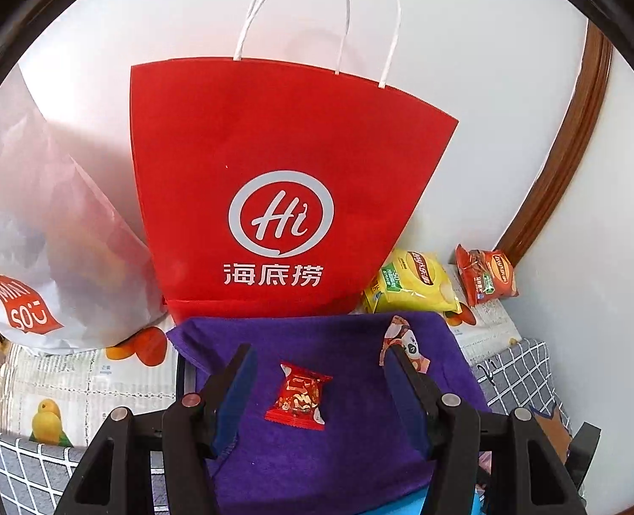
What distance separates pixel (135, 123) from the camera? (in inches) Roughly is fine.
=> Maybe 5 in.
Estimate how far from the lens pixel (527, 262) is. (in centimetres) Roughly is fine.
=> Its depth is about 50 cm.
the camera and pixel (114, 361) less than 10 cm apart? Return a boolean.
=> false
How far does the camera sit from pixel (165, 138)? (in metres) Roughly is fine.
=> 0.13 m from the camera.
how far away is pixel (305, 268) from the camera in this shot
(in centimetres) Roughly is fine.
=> It's about 25 cm away.
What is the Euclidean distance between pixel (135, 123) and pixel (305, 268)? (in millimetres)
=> Estimated: 192 mm.
